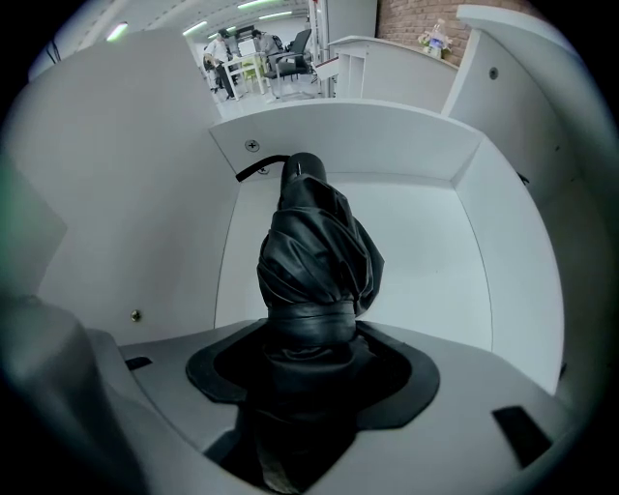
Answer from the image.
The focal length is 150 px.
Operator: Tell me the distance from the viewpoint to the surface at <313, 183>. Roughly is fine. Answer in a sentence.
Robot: The estimated depth of the surface at <313, 183> from the camera is 4 in.
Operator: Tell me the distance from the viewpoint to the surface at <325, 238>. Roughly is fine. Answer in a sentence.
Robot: The estimated depth of the surface at <325, 238> from the camera is 3 in.
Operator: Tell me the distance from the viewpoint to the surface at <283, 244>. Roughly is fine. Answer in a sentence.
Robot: The estimated depth of the surface at <283, 244> from the camera is 3 in.
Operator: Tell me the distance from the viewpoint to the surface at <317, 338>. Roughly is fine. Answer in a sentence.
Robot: The estimated depth of the surface at <317, 338> from the camera is 3 in.
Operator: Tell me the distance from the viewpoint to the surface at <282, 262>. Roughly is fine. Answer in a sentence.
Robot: The estimated depth of the surface at <282, 262> from the camera is 3 in.
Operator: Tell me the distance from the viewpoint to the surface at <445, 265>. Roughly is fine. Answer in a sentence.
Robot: The estimated depth of the surface at <445, 265> from the camera is 4 in.
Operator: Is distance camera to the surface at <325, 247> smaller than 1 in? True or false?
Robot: false
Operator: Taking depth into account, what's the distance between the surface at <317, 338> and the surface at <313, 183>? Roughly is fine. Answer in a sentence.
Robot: From the surface at <317, 338> to the surface at <313, 183> it is 4 in.
